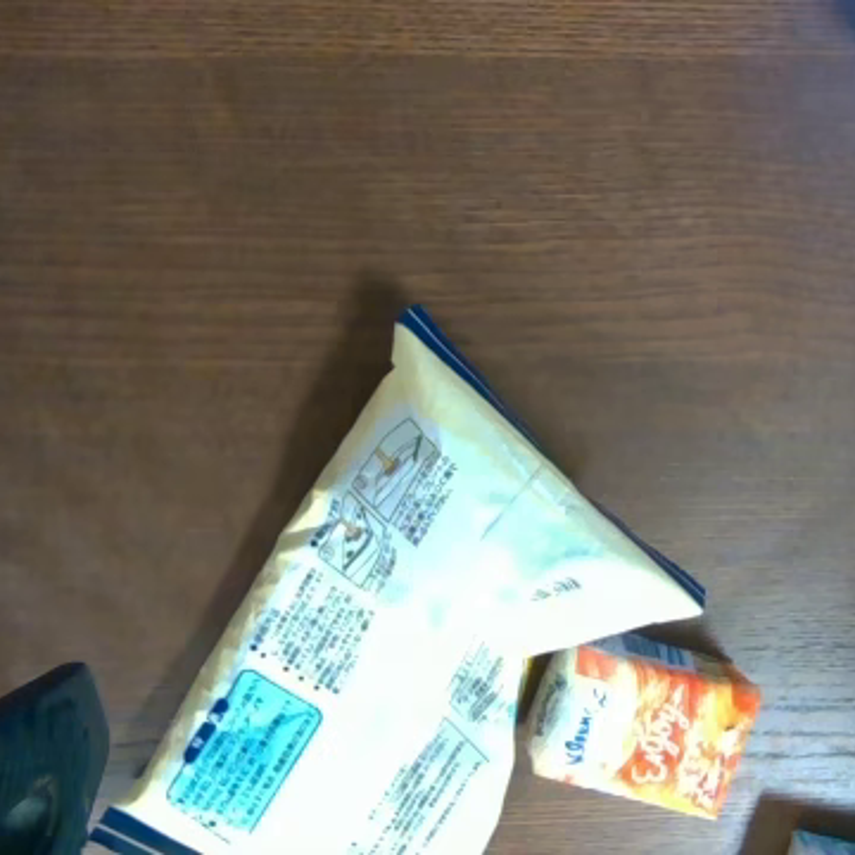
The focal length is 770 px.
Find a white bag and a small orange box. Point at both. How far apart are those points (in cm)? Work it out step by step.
White bag: at (419, 621), depth: about 25.9 cm
Small orange box: at (644, 727), depth: about 27.8 cm
Gap in the image plane: about 9.1 cm
Depth gap = 27.8 - 25.9 = 1.9 cm
Total distance = sqrt(gap in the image plane^2 + depth gap^2) = sqrt(9.1^2 + 1.9^2) = 9.3 cm
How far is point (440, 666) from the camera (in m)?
0.26
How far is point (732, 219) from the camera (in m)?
0.28
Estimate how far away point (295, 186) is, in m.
0.27
